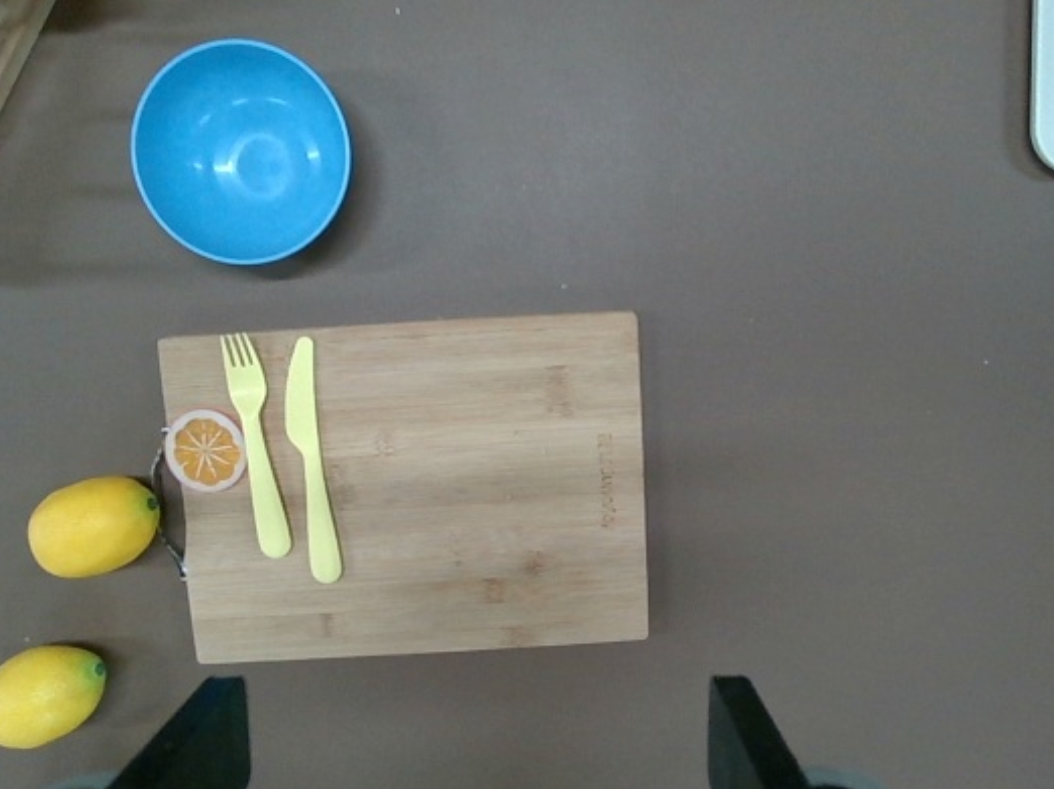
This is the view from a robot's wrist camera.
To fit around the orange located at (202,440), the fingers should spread 5.5 cm.
